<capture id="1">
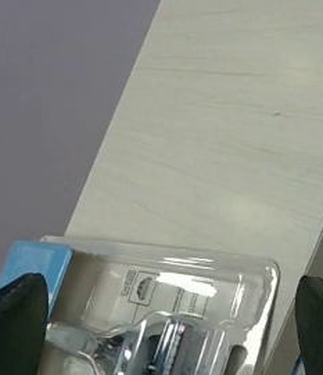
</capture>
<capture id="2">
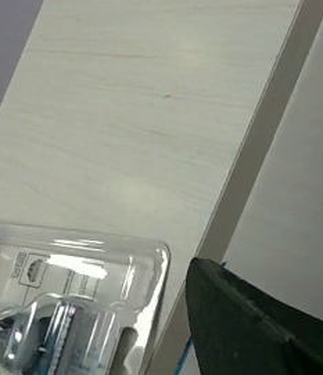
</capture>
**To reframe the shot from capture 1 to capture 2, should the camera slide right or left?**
right

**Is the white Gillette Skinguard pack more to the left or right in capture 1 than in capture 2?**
right

